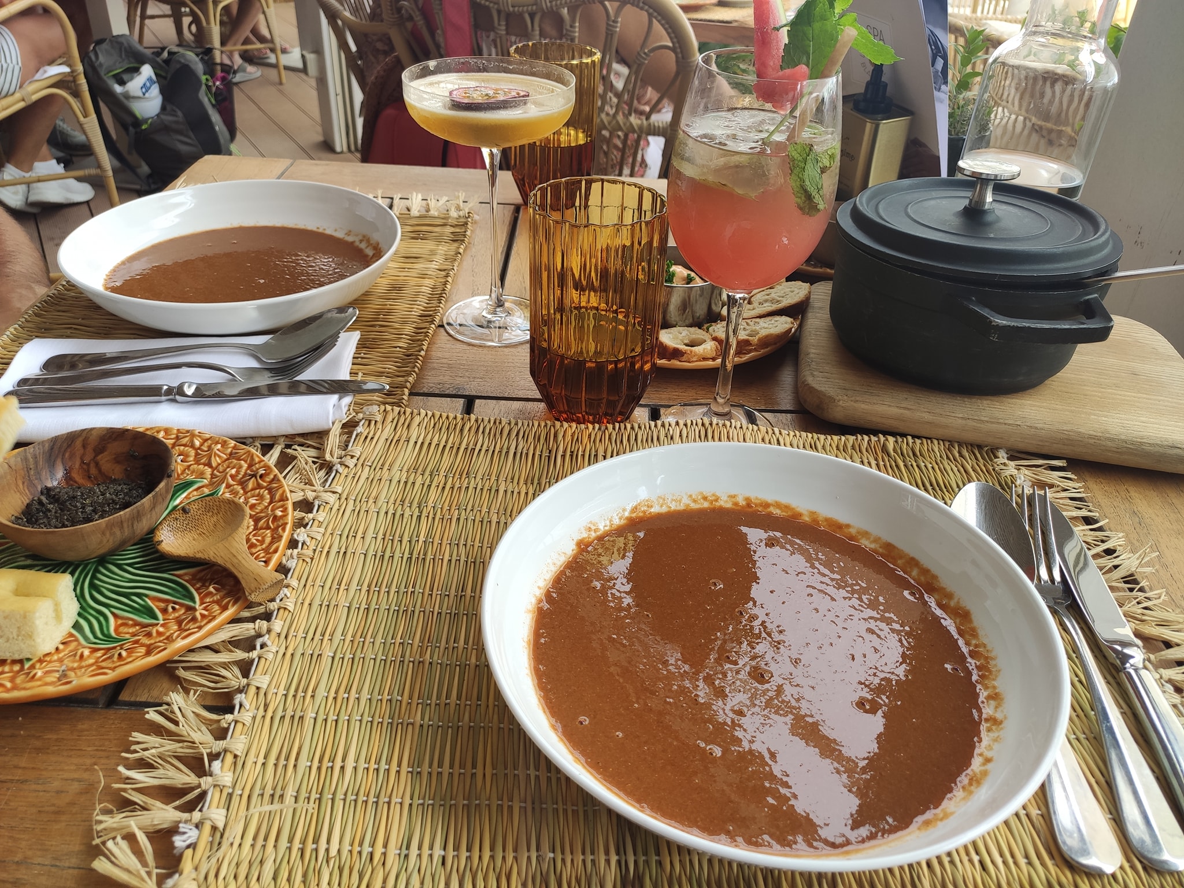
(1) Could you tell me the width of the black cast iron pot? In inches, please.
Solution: 6.1 in
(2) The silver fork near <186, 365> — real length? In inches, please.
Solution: 7.3 in
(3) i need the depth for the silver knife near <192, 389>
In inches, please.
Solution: 23.4 in
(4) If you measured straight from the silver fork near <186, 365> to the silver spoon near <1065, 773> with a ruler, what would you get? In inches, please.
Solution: 19.2 in
